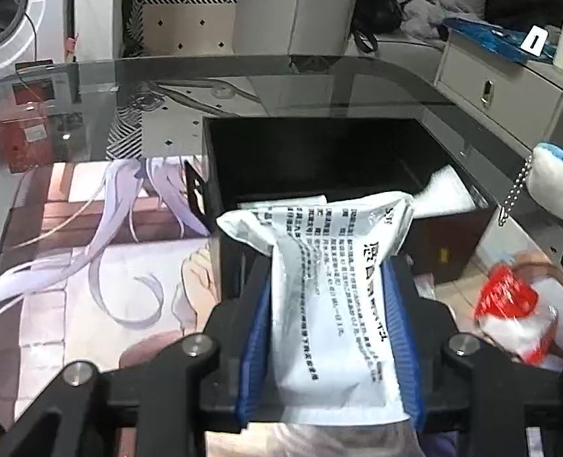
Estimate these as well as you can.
Input: What's the distance from my viewpoint to the point at column 22, row 50? Answer in a sentence.
Output: Seen from the camera, the point at column 22, row 50 lies at a depth of 37.8 inches.
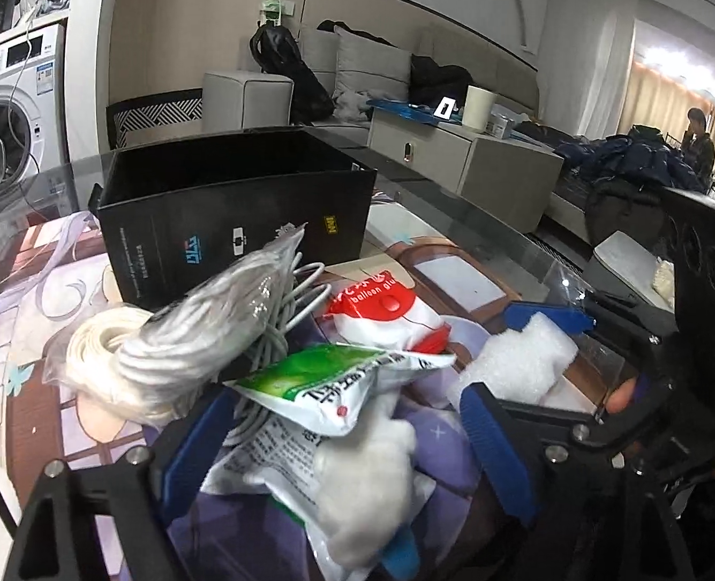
Input: What's the distance from my viewpoint to the point at column 156, row 189? Answer in a sentence.
Output: Seen from the camera, the point at column 156, row 189 lies at a depth of 9.4 inches.
